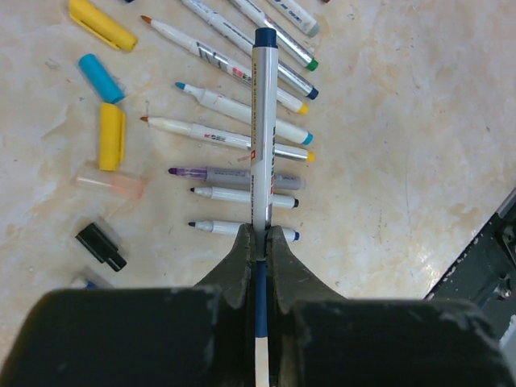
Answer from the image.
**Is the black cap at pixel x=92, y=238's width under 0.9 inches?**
yep

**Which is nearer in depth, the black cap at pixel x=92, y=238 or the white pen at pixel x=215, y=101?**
Going with the black cap.

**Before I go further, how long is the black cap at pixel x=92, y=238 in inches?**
Somewhere around 1.3 inches.

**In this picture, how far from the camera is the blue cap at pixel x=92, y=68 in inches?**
Estimated at 7.5 inches.

